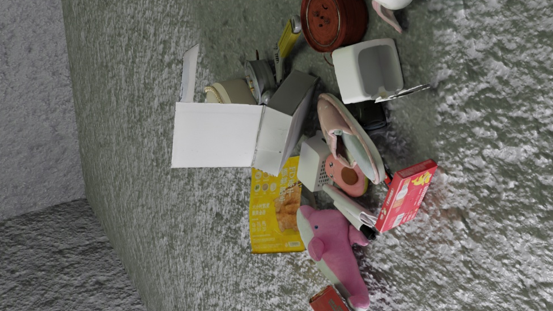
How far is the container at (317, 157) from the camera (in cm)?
113.3
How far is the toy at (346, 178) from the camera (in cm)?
105.5
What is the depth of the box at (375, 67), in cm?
85.1
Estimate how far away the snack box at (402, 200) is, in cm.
90.8
